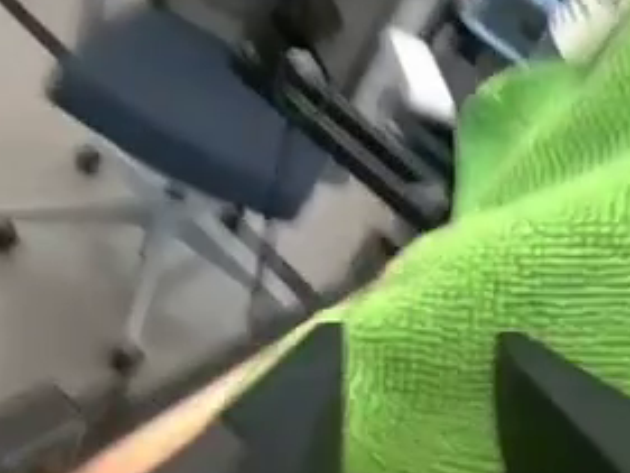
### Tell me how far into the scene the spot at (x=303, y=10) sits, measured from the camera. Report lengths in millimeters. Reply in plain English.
Its depth is about 667 millimetres.

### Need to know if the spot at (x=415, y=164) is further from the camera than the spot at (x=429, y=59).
No

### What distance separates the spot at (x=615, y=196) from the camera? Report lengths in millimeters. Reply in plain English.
The depth is 111 millimetres.

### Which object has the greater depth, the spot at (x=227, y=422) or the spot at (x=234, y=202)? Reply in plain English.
The spot at (x=234, y=202) is the farther one.

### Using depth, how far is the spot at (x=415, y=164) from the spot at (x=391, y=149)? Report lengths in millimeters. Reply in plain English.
Roughly 29 millimetres.

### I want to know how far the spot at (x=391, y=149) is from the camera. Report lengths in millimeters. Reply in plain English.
It's roughly 708 millimetres from the lens.

